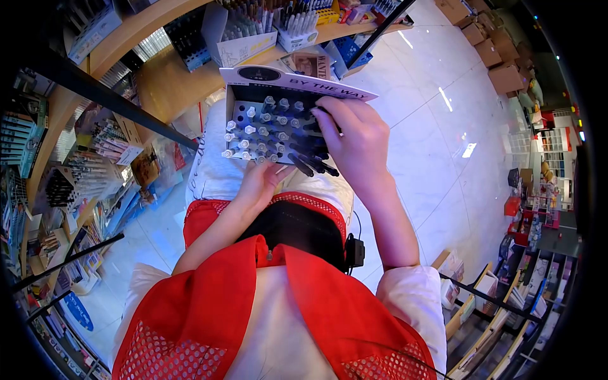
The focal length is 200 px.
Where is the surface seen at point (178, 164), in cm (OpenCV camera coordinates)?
(-52.7, -11.5, 78.5)

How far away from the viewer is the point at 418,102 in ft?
3.853

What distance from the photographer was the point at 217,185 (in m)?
0.391

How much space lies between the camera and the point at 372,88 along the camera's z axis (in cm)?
107.8

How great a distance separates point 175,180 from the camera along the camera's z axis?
2.623 ft

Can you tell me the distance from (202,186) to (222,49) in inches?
12.61

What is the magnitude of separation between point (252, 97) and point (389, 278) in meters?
0.357

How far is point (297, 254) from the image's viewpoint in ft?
0.822

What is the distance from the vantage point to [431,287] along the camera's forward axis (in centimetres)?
21.1

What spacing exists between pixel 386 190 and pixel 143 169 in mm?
1015

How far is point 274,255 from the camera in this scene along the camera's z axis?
26.4cm

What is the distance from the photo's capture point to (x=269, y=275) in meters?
0.226

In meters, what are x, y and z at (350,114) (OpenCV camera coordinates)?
(0.056, -0.073, 0.174)

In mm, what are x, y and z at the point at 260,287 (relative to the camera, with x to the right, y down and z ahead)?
(-38, 116, 209)

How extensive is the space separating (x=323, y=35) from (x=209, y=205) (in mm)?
635

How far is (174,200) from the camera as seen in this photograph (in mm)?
879

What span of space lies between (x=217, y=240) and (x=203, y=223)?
0.354ft

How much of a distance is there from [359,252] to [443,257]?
4.330 feet
